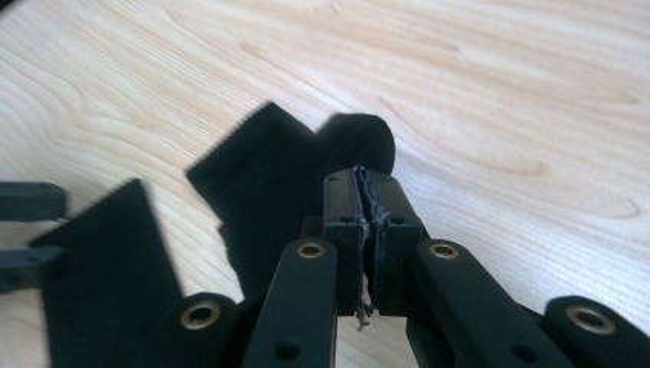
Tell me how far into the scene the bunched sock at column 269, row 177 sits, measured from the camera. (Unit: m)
0.193 m.
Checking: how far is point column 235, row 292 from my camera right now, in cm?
17.1 cm.
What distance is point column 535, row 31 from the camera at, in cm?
21.1 cm.
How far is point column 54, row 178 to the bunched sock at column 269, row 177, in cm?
15.6 cm.
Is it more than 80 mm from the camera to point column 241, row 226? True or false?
True.
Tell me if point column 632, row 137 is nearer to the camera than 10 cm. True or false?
False.
